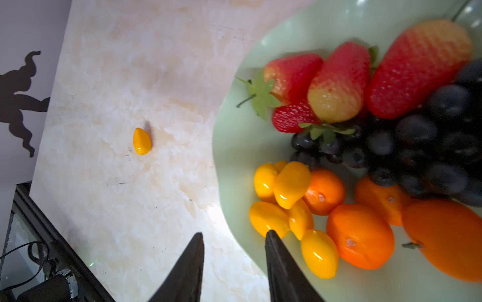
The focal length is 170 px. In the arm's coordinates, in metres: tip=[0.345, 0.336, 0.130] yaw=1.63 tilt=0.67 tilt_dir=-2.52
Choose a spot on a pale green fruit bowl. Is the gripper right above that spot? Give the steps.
Pale green fruit bowl: pixel (235, 146)
Where the gripper would land: (258, 211)
Error right in the image ~ -0.025 m
Error up in the image ~ 0.054 m
Image right, in the arm's axes = (cos(yaw), sin(yaw)) = (cos(1.63), sin(1.63)) = (-0.059, 0.998)
Image up, in the arm's axes = (-sin(yaw), cos(yaw)) = (-0.998, -0.059)
Move = error right * image right + error up * image up = -0.025 * (-0.059, 0.998) + 0.054 * (-0.998, -0.059) = (-0.052, -0.028) m
Target = tip + move = (0.345, 0.336) + (-0.052, -0.028) = (0.293, 0.308) m
Length of the move = sqrt((-0.052)**2 + (-0.028)**2) = 0.059 m
Lined up (within 0.02 m)? 0.059 >= 0.02, so no
